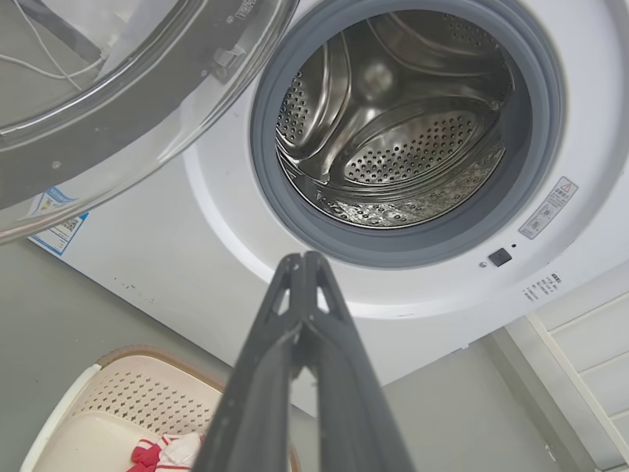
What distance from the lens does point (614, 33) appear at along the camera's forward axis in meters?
0.354

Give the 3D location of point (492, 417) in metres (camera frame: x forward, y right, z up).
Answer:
(1.338, 0.627, -0.642)

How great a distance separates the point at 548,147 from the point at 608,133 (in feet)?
0.196

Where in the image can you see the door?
(8, 112)

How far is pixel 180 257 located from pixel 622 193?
21.80 inches

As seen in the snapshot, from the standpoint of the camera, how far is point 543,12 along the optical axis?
358 millimetres

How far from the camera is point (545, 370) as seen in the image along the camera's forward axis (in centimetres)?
174.7

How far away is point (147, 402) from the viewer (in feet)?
1.662

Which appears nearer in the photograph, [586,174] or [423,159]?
[586,174]

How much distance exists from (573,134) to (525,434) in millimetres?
1449

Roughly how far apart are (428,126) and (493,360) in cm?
129.2

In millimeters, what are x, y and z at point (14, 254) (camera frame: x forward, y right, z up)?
(559, -450, -27)

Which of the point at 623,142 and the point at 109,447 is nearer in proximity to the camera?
the point at 623,142

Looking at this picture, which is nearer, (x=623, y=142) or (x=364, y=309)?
(x=623, y=142)

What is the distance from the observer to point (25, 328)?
51.3 cm

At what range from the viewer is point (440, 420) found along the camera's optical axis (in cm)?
109.3

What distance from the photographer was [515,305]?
529mm

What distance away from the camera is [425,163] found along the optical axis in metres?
0.790
